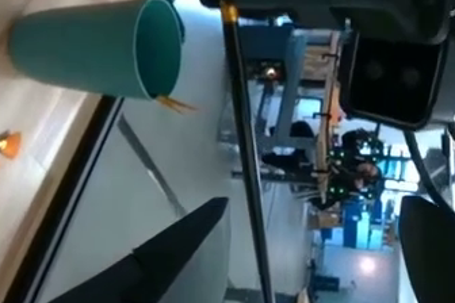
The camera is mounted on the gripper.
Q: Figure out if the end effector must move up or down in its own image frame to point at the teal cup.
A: Up.
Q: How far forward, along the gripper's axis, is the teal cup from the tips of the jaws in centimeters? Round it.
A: Roughly 24 cm.
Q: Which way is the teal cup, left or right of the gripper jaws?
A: Left.
